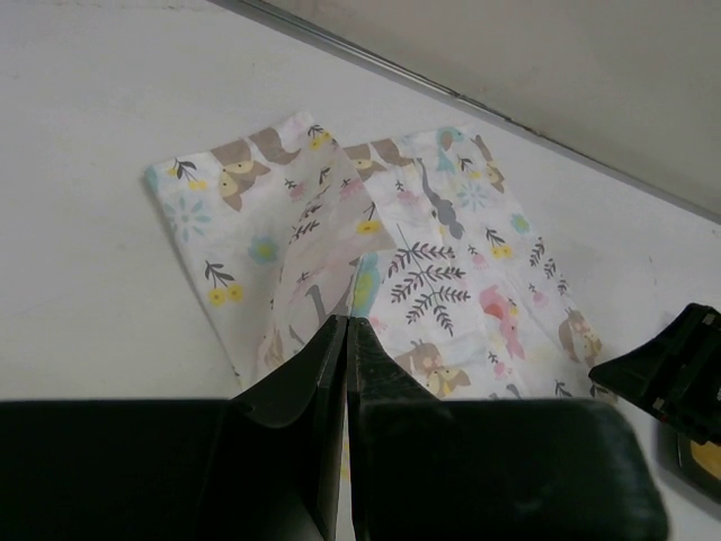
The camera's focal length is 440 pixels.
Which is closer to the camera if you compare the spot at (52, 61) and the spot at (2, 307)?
the spot at (2, 307)
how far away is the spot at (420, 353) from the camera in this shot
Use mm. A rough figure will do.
389 millimeters
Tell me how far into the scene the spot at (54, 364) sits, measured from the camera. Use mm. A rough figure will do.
286 millimeters
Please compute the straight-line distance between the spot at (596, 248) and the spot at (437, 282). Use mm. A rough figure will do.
244 millimeters
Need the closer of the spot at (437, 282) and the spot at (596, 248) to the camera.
the spot at (437, 282)
